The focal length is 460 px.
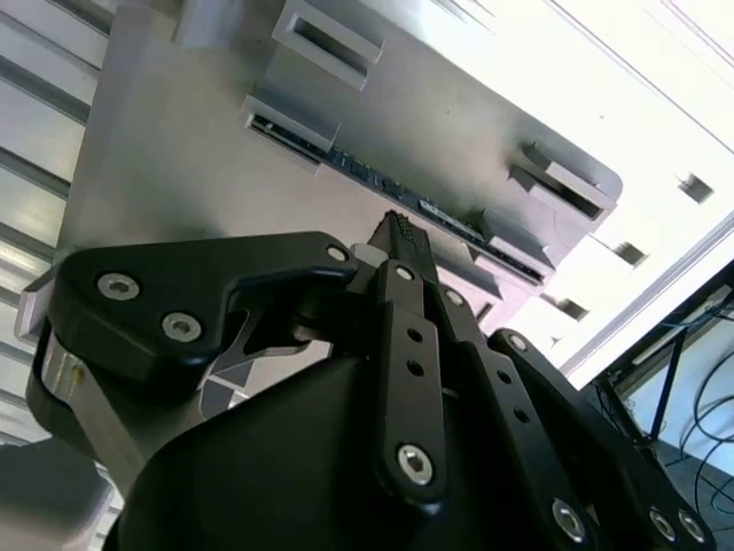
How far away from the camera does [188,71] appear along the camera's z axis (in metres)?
0.180

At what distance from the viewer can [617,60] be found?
179 mm

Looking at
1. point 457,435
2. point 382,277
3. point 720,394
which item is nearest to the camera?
point 457,435

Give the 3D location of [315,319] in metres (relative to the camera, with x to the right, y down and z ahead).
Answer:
(-0.013, 0.012, 0.116)

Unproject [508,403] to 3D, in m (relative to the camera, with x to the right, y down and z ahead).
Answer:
(0.028, 0.026, 0.088)

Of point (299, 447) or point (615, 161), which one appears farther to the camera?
point (615, 161)

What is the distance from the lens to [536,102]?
18.7cm

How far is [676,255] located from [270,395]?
227 millimetres

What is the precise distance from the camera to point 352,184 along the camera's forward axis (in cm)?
20.1

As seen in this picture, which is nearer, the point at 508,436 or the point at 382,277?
the point at 508,436

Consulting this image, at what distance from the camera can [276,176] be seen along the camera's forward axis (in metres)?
0.201

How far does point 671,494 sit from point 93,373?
0.109 metres

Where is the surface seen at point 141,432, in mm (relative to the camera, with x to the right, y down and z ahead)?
(-34, 25, 69)

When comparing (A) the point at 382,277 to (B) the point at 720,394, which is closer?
(A) the point at 382,277

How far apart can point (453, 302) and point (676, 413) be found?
1.438m

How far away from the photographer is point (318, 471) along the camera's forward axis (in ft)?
0.215

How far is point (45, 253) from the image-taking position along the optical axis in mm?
231

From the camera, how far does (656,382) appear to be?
1162 mm

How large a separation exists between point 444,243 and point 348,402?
5.68 inches

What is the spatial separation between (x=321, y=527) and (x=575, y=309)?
0.218 m

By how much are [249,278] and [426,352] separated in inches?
1.56

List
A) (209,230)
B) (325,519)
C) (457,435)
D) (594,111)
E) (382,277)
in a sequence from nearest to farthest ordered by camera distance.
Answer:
(325,519) → (457,435) → (382,277) → (594,111) → (209,230)

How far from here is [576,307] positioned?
0.241m
